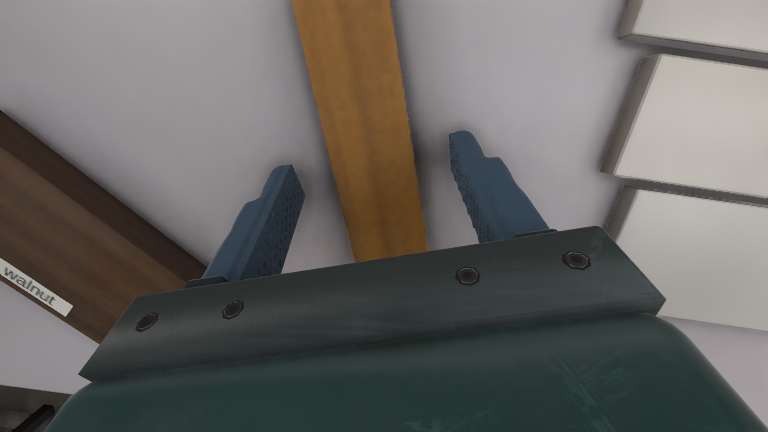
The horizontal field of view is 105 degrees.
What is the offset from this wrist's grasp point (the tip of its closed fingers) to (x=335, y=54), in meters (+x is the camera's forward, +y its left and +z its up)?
(-0.022, 0.015, 0.044)

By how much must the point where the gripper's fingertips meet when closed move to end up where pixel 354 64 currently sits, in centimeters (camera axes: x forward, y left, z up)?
(-2.1, 0.7, 4.0)

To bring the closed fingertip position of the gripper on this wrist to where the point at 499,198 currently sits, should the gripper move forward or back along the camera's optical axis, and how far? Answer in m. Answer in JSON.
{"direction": "back", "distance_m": 0.055}

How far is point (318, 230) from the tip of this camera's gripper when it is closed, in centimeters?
5.4

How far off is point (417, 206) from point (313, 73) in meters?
0.08

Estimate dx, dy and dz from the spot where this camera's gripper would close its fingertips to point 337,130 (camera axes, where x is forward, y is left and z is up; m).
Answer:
(-0.012, 0.016, 0.015)

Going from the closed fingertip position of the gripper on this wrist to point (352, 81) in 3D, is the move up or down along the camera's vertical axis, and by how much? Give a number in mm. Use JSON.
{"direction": "up", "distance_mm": 34}

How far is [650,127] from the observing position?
0.460ft

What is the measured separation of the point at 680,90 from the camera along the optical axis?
135mm

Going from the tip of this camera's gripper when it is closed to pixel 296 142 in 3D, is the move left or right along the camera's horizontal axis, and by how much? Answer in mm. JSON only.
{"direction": "left", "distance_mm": 41}

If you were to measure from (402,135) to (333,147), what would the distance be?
3.3cm

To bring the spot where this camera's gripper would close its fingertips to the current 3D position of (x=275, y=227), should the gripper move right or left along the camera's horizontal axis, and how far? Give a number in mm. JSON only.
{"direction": "left", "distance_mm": 37}

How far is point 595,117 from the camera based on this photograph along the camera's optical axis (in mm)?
150

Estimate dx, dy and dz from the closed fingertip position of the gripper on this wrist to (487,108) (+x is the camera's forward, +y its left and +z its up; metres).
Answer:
(0.001, -0.058, 0.029)

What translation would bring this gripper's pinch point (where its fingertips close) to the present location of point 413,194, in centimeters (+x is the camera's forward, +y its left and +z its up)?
(-0.4, -2.0, -1.4)

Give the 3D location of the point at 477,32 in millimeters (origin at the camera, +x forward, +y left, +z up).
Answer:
(141, -44, 86)

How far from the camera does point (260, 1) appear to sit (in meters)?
0.14

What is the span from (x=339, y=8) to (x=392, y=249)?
0.11m

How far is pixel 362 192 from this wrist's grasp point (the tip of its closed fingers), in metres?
0.01

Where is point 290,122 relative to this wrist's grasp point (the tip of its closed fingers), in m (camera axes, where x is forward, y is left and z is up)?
(0.007, 0.044, 0.024)
